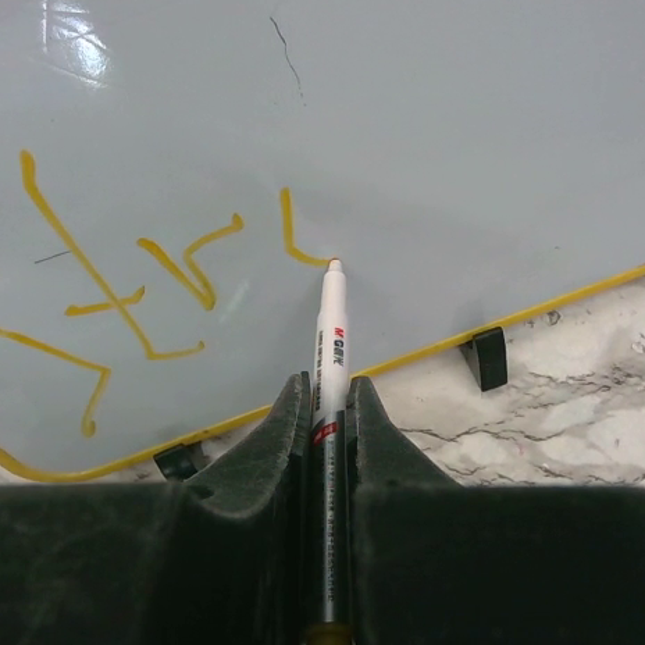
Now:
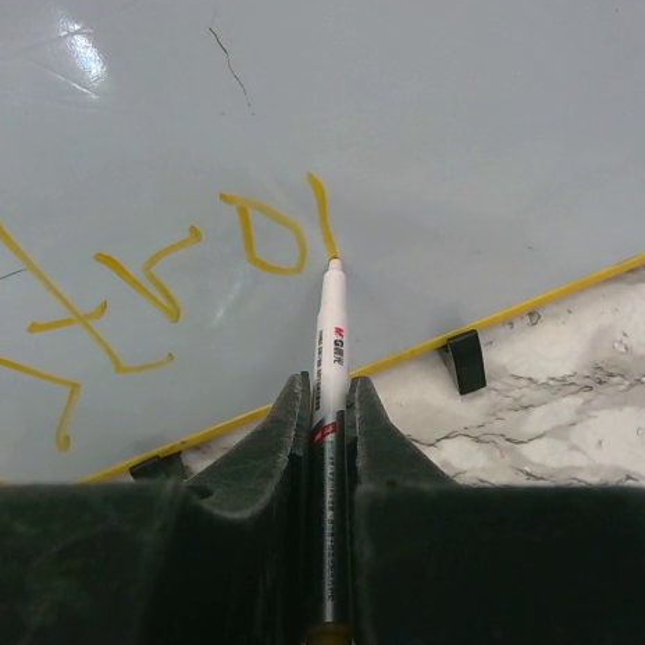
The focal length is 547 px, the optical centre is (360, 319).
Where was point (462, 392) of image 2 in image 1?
[483, 389]
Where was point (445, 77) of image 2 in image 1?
[491, 75]
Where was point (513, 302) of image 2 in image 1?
[534, 302]
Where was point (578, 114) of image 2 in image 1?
[614, 117]
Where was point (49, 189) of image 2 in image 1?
[99, 172]
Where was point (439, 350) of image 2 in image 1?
[462, 347]
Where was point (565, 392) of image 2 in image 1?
[583, 391]
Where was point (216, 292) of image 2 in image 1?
[251, 281]
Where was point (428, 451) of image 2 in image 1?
[446, 446]
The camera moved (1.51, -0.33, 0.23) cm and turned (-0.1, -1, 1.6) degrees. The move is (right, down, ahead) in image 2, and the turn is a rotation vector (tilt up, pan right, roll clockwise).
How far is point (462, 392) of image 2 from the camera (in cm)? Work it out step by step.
In image 1: (483, 389)
Lens distortion: small
Without the rotation = (483, 389) rotated by (0.1, 1, -1.6) degrees = (495, 385)
Parallax in x = 495 - 462 = 33 px
Pixels from centre = 495 - 360 = 135 px
Depth = (focal length × move right - pixels from centre × move ahead) / parallax = (547 × 1.51 - 135 × 0.23) / 33 = (825.97 - 31.05) / 33 = 794.92 / 33 = 24.1 cm
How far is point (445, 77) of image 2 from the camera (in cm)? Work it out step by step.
In image 1: (491, 75)
Lens distortion: small
Without the rotation = (491, 75) rotated by (0.1, 1, -1.6) degrees = (494, 69)
Parallax in x = 494 - 445 = 49 px
Pixels from centre = 494 - 360 = 134 px
Depth = (focal length × move right - pixels from centre × move ahead) / parallax = (547 × 1.51 - 134 × 0.23) / 49 = (825.97 - 30.82) / 49 = 795.15 / 49 = 16.2 cm
